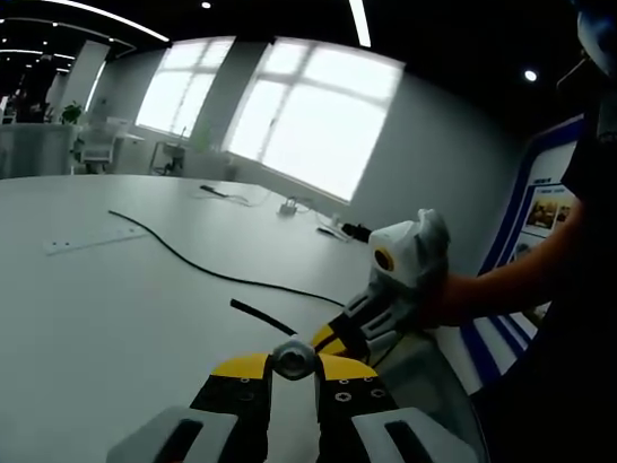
Operator: Under 6.1 cm from the camera, the gland near x=294, y=361? Write 1 for yes and 0 for no.
Robot: 0
Operator: Distance from camera: which is greater, the point at x=220, y=208 or the point at x=356, y=155?
Robot: The point at x=356, y=155.
Operator: Camera-to-point at x=410, y=150 range?
Robot: 218 cm.
Operator: For the point at x=424, y=424 and the point at x=392, y=75, which is farther from the camera?
Robot: The point at x=392, y=75.
Operator: Estimate the distance between the camera and the point at x=162, y=395.
Robot: 20 cm.
Operator: dist the gland near x=294, y=361 to the point at x=356, y=155?
Robot: 252 cm.
Operator: Estimate the camera's range to the point at x=276, y=247.
Robot: 85 cm.
